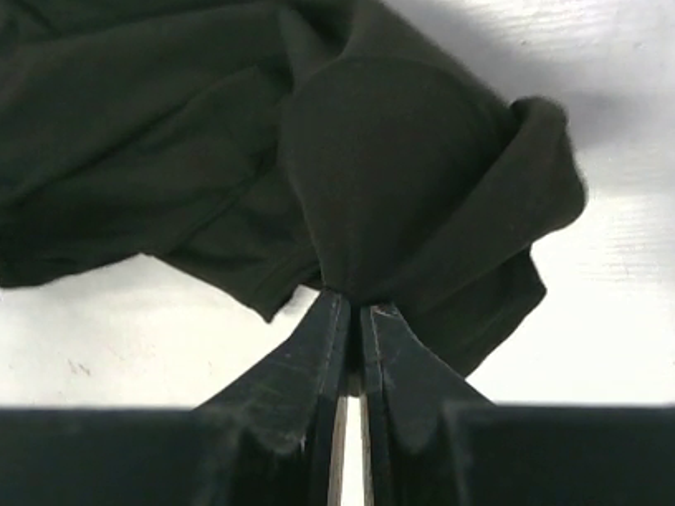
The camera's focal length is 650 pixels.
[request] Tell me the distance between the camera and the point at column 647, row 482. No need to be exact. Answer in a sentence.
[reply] That's 3 centimeters.
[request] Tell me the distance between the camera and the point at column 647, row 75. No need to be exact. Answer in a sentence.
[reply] That's 30 centimeters.
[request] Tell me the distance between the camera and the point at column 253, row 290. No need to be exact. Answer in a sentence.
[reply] That's 42 centimeters.
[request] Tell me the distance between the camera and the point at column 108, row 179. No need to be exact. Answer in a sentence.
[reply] That's 45 centimeters.
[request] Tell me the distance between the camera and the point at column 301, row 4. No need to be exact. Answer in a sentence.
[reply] That's 35 centimeters.
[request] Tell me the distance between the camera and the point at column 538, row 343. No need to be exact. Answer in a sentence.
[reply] That's 36 centimeters.
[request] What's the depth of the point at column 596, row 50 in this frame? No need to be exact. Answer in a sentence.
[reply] I'd say 30 centimeters.
